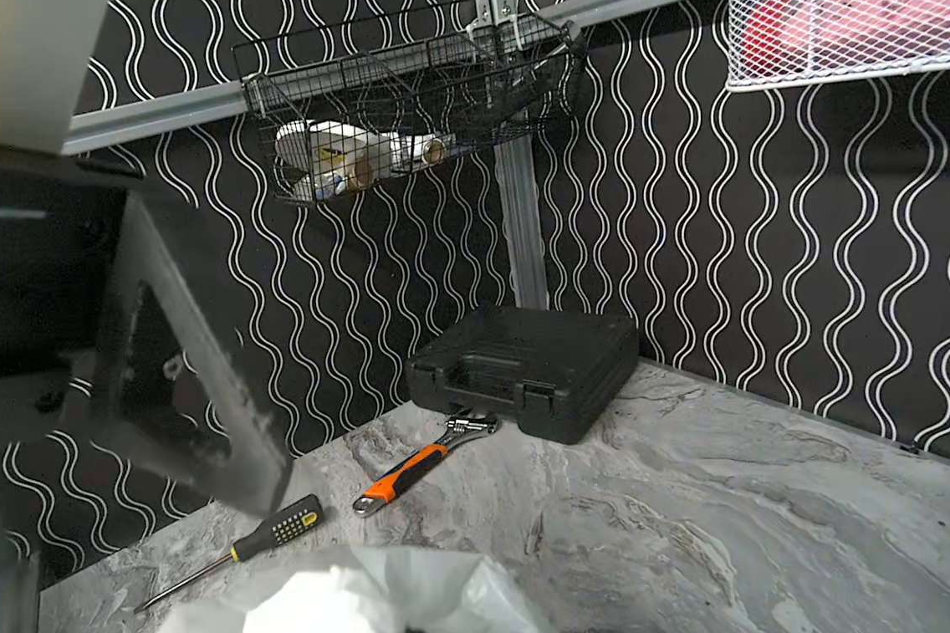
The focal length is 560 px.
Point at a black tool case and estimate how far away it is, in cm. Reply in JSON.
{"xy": [520, 370], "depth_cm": 64.7}
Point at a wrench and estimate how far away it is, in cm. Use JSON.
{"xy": [424, 459], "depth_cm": 61.8}
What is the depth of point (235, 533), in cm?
60.4
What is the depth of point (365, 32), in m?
0.691
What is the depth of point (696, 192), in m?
0.627
